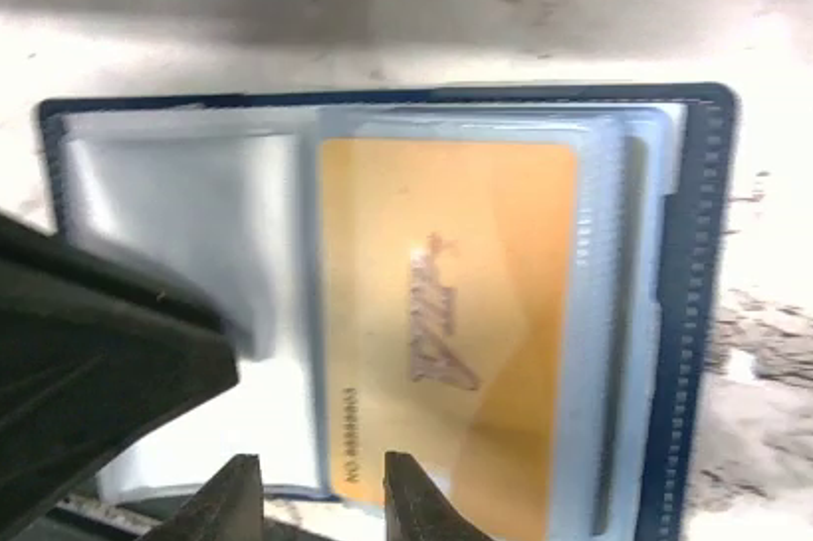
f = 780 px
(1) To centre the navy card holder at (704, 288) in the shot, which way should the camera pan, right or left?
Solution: right
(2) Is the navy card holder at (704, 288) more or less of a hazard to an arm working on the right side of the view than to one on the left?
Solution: more
